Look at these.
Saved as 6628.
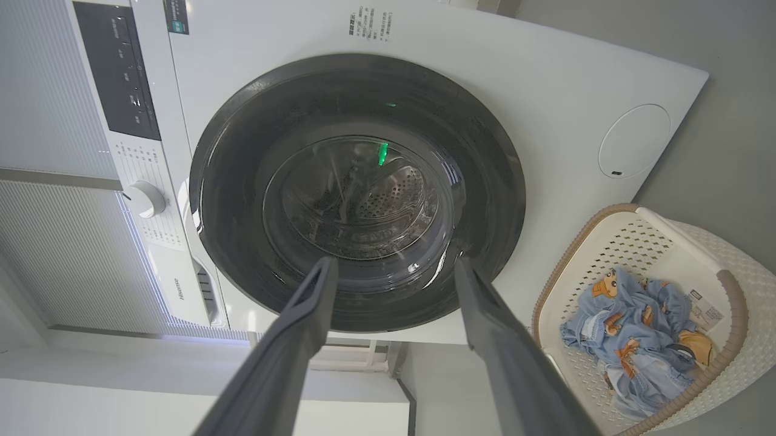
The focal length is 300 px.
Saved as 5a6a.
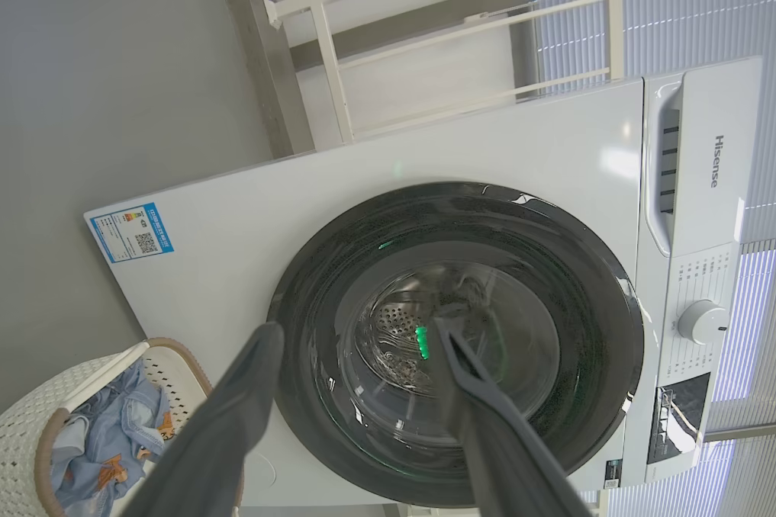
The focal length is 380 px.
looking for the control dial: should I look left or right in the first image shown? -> Left
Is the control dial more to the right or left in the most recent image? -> Right
